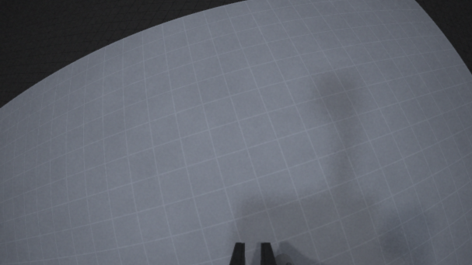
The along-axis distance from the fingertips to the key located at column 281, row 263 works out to 1.2cm.
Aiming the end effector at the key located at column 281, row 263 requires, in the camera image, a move down.
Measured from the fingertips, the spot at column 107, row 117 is 18.0cm away.
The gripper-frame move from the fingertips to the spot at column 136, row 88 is 11.3cm to the left, 11.2cm up and 8.9cm forward.
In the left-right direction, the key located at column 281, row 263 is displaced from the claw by 2.1cm to the right.
